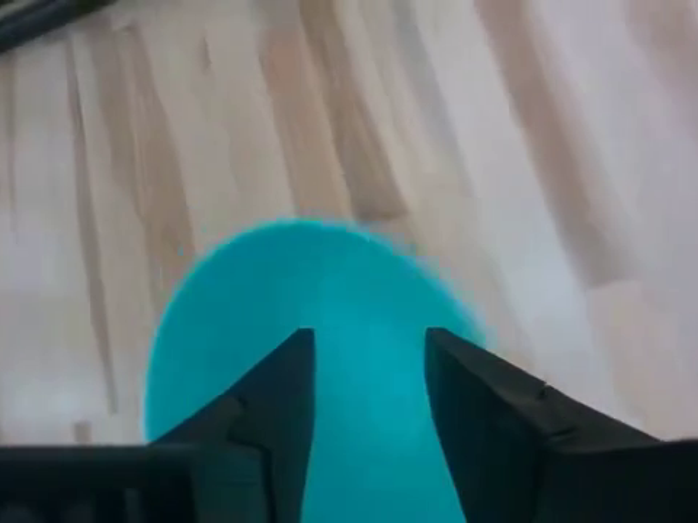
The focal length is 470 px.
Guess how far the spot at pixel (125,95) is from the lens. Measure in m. 0.406
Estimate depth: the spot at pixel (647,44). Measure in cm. 31.8
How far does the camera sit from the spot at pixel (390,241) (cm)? 33.5
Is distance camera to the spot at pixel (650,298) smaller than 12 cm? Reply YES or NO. NO
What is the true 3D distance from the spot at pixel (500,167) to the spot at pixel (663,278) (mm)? 119
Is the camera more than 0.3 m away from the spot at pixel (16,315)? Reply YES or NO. YES
